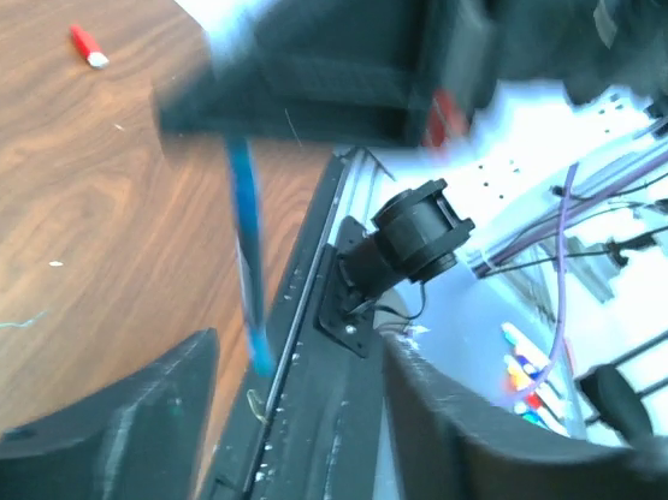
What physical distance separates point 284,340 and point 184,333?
10.5 cm

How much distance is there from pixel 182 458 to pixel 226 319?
289mm

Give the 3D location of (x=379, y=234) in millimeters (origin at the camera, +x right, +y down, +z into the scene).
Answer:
(46, -15, 481)

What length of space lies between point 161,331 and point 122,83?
26.4 centimetres

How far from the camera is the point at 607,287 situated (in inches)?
51.84

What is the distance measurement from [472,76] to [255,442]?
30.5 cm

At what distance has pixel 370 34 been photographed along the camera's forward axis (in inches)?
5.66

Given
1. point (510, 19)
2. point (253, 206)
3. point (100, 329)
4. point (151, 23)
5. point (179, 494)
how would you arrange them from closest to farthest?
point (179, 494) < point (510, 19) < point (253, 206) < point (100, 329) < point (151, 23)

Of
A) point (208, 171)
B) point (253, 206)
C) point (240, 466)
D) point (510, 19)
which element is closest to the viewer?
point (510, 19)

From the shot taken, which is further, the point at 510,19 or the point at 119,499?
the point at 510,19

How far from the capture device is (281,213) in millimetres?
529

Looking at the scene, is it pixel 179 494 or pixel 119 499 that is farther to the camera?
pixel 179 494

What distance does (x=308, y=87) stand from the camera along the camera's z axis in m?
0.145

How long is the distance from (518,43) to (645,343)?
2111 millimetres

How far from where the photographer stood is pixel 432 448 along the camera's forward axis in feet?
0.290

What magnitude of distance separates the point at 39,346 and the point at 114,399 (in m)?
0.237

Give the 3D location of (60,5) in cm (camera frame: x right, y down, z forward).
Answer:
(-26.7, -23.9, 45.6)

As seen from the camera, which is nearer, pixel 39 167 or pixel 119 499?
pixel 119 499

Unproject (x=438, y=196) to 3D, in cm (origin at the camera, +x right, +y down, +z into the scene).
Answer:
(10.1, -5.1, 45.7)

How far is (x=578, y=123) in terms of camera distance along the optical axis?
16.91 inches

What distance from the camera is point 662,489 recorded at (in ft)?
0.116

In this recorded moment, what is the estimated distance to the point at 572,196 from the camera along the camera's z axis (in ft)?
2.348

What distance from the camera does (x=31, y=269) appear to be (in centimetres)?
30.0
